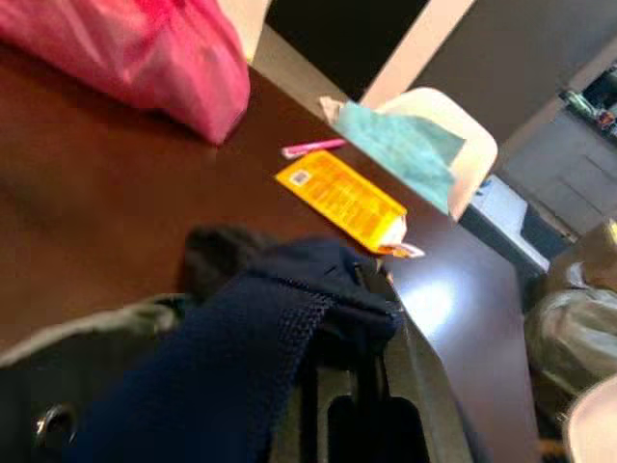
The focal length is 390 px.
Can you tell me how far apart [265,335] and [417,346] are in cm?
2.9

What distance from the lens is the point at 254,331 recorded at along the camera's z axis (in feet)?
0.211

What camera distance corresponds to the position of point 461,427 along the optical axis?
61 millimetres

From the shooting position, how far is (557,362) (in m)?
1.253

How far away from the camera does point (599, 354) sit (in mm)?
1131

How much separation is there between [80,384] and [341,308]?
99 millimetres

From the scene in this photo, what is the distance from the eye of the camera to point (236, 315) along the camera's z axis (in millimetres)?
67

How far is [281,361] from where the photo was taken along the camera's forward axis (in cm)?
6.0

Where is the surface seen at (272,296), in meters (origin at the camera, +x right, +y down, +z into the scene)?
(-0.006, 0.012, 0.069)

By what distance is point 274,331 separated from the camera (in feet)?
0.209

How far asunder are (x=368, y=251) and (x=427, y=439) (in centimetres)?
31.4

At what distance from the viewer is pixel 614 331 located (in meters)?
1.172

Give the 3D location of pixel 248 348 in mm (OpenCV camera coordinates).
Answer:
(-10, 19, 63)

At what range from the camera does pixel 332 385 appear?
64 millimetres

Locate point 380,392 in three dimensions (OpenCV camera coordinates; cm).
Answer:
(1.2, 2.8, 6.6)
